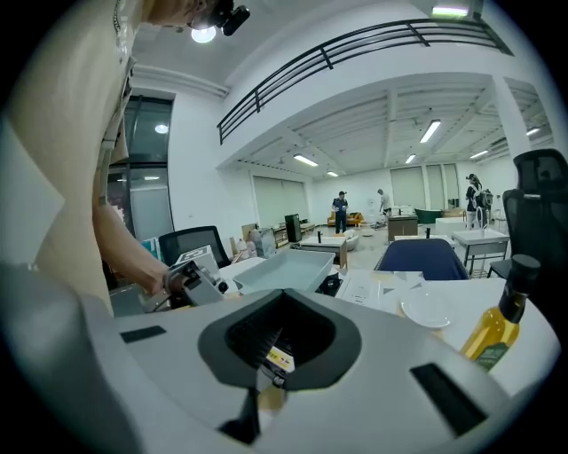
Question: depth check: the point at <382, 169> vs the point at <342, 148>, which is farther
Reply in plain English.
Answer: Checking the point at <382, 169> against the point at <342, 148>, the farther from the camera turns out to be the point at <382, 169>.

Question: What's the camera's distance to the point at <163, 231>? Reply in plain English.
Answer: From the look of it, the point at <163, 231> is 2.35 m from the camera.

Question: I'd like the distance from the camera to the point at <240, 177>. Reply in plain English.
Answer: From the viewpoint of this photo, the point at <240, 177> is 3.64 m away.

